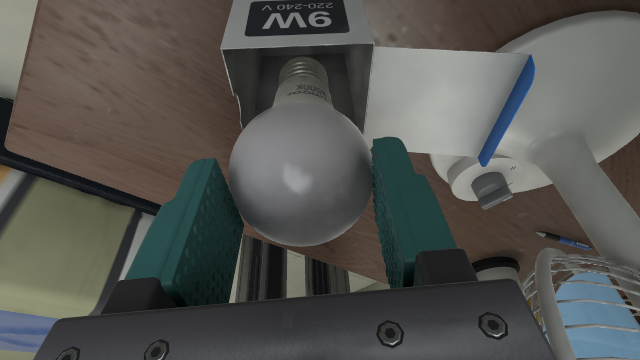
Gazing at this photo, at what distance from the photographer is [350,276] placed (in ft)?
8.097

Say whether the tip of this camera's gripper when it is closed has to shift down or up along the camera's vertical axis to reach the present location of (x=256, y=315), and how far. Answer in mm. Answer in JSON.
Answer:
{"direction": "down", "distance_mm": 24}

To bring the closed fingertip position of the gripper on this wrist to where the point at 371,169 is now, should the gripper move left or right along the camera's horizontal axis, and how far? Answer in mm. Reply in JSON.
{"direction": "right", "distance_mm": 27}

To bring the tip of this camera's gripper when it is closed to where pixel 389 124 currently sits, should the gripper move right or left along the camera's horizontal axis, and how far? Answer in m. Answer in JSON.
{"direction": "right", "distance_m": 0.044}

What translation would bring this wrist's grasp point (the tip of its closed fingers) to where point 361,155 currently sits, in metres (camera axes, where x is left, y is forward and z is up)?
(-0.022, -0.012, 0.011)

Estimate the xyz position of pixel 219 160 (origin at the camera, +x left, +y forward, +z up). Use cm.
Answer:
(10.6, 34.8, 2.1)

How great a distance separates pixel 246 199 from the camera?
116 millimetres

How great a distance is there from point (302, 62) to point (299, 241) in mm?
93

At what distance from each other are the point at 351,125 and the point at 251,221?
0.169 feet

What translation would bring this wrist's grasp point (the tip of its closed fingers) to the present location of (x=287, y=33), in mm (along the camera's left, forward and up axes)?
(7, 16, 68)

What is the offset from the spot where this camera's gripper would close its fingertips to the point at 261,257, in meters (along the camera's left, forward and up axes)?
(0.143, 0.719, -0.197)

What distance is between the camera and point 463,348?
0.055 meters

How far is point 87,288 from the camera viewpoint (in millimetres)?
990

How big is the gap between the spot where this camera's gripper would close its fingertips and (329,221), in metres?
0.022

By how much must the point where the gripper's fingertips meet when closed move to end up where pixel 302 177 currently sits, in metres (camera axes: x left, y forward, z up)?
(-0.002, -0.023, 0.003)

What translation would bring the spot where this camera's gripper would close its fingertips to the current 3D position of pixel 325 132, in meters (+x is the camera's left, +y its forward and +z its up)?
(-0.009, -0.018, 0.019)

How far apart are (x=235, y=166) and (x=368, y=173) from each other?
1.91 inches

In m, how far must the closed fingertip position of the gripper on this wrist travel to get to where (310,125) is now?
0.028

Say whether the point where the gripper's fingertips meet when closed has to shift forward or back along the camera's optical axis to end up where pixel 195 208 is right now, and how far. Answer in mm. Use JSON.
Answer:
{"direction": "back", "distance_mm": 30}

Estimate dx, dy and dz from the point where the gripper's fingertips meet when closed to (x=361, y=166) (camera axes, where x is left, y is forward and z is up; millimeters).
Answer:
(-22, -13, 7)
